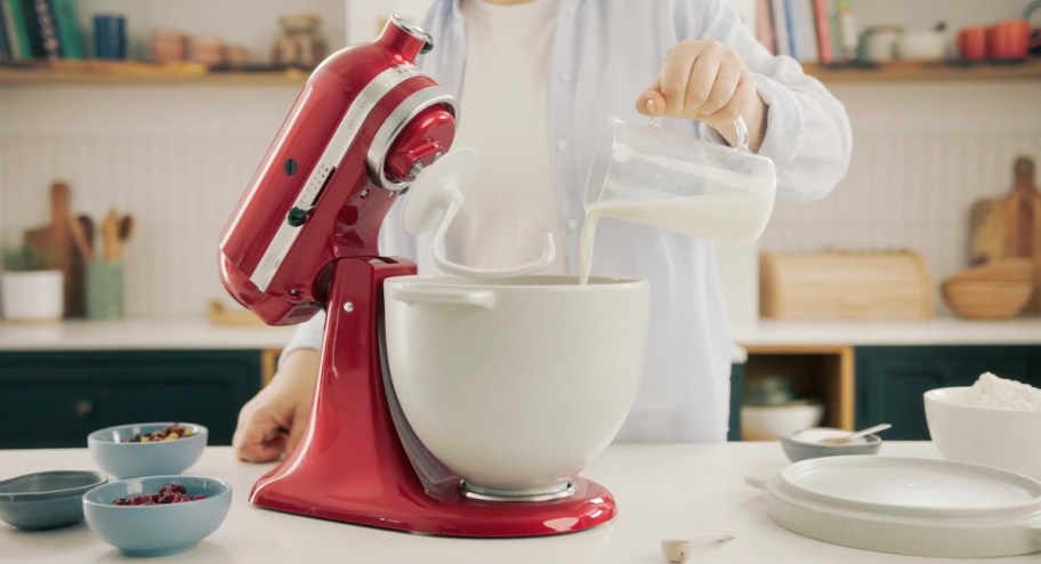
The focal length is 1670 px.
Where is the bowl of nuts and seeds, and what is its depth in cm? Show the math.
Pixel: (147, 448)
Opposite edges: (90, 452), (206, 443)
Span in pixels = √((206 - 90)² + (452 - 443)²) = 116 px
Real span ≈ 10.9 cm
Distance from the camera = focal length × real span / span in pixels = 1670 × 10.9 / 116 = 156.9 cm
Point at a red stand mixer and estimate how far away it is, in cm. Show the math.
Pixel: (344, 278)
Opposite edges: (321, 67), (408, 529)
Span in pixels = √((408 - 321)² + (529 - 67)²) = 470 px
Real span ≈ 41.0 cm
Distance from the camera = focal length × real span / span in pixels = 1670 × 41.0 / 470 = 145.7 cm
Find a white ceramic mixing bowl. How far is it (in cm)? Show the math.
Pixel: (516, 373)
Opposite edges: (390, 371), (639, 376)
Span in pixels = √((639 - 390)² + (376 - 371)²) = 249 px
Real span ≈ 20.0 cm
Distance from the camera = focal length × real span / span in pixels = 1670 × 20.0 / 249 = 134.1 cm
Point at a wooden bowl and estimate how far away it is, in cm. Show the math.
Pixel: (986, 297)
Opposite edges: (944, 297), (1029, 298)
Span in pixels = √((1029 - 944)² + (298 - 297)²) = 85 px
Real span ≈ 19.1 cm
Distance from the camera = focal length × real span / span in pixels = 1670 × 19.1 / 85 = 375.3 cm
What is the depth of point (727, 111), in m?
1.549
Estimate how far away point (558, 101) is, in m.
2.019
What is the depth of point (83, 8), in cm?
400.8
